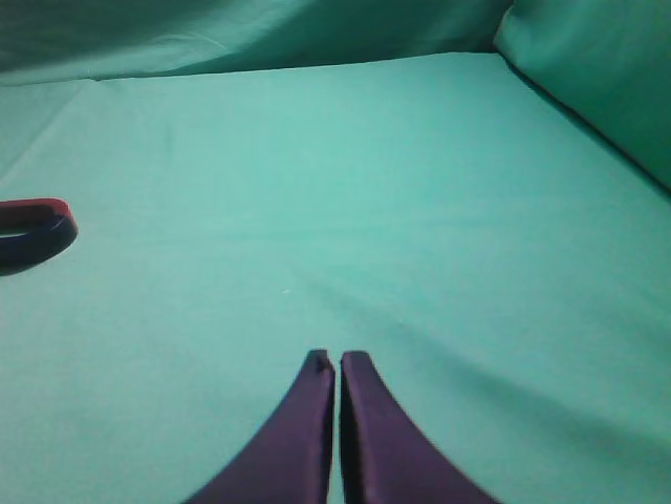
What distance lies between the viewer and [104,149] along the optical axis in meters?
0.48

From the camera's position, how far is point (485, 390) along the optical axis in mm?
282

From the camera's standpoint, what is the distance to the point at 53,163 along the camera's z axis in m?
0.46

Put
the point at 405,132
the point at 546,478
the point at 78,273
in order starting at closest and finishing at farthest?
the point at 546,478 → the point at 78,273 → the point at 405,132

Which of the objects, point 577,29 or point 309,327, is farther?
point 577,29

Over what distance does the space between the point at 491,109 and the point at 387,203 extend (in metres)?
0.22

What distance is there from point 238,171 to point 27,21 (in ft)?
1.14

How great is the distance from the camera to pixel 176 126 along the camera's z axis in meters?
0.52

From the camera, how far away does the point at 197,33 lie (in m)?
0.64

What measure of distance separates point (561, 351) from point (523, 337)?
2.2 centimetres

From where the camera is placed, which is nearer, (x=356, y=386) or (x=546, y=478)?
(x=356, y=386)

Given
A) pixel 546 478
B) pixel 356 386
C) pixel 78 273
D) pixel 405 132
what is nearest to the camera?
pixel 356 386

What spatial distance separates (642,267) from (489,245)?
0.10 m

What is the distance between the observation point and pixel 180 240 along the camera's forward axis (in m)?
0.38

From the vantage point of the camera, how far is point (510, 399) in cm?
27.7

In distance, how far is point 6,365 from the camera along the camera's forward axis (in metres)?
0.30

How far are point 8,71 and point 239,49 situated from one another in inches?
10.66

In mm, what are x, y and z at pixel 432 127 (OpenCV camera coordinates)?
(97, -108, 530)

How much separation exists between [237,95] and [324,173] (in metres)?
0.19

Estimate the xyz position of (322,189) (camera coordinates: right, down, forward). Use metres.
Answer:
(-0.013, -0.037, 0.433)

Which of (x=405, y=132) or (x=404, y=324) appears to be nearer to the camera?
(x=404, y=324)

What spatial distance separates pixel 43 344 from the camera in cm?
30.8

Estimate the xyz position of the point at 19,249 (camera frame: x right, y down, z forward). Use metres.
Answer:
(-0.216, 0.011, 0.353)
